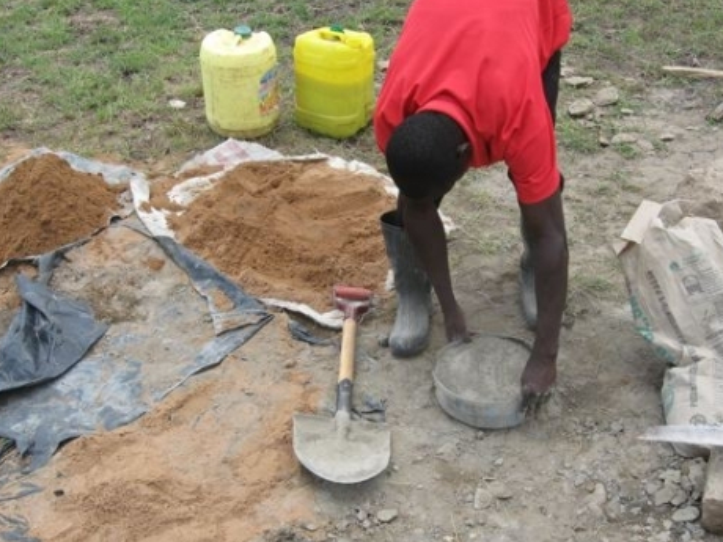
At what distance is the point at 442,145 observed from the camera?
96.6 inches

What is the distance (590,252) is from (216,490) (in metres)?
1.99

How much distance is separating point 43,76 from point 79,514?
11.8 feet

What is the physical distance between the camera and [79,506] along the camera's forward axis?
2.86m

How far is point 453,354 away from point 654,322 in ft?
2.33

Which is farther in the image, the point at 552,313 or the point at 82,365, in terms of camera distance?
the point at 82,365

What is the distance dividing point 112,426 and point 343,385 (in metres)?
0.83

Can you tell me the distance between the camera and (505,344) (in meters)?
3.25

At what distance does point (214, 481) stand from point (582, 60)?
389cm

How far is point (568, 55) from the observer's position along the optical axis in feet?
18.8

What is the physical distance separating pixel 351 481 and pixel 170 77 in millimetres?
3569

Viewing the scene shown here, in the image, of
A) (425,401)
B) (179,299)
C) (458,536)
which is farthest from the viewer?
(179,299)

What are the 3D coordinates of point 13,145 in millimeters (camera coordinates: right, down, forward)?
(-1911, -690, 5037)

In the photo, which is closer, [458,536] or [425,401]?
[458,536]

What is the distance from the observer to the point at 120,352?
11.6 feet

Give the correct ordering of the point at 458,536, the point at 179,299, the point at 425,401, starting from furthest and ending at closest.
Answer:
the point at 179,299 → the point at 425,401 → the point at 458,536

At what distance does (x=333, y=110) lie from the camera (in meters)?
4.91

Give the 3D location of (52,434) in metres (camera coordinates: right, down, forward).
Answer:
(-1.07, 0.57, 3.15)

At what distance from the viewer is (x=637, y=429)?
9.86 ft

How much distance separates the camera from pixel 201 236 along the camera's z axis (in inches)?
161

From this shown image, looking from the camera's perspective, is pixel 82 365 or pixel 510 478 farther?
pixel 82 365

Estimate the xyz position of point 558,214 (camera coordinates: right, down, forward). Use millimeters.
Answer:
(601, -172, 2747)

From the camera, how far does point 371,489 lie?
287 centimetres
